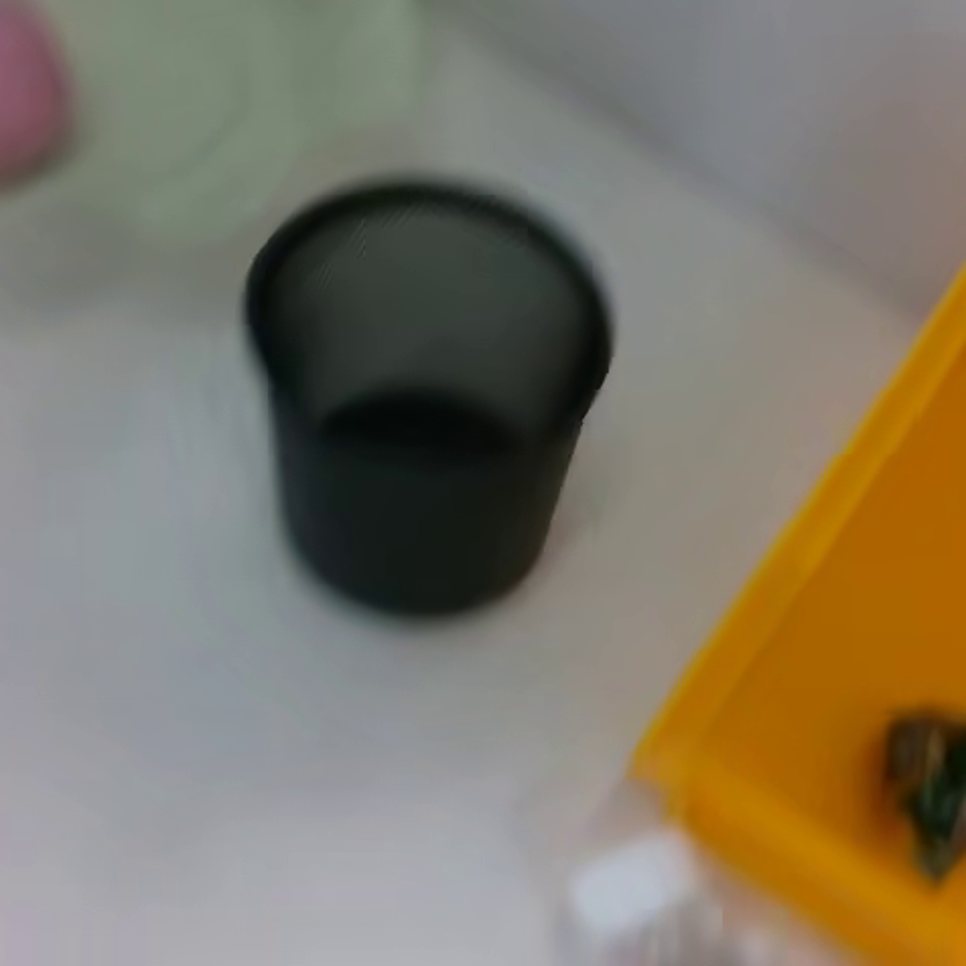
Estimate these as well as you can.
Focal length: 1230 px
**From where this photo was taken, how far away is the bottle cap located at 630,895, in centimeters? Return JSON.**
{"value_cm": 32.0}

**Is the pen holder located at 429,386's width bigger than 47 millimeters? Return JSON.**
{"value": true}

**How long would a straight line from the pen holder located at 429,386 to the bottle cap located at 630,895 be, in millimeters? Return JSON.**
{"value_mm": 157}

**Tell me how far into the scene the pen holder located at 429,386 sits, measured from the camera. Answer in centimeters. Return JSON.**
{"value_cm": 37.3}

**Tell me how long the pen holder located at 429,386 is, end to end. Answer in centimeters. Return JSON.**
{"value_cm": 11.5}

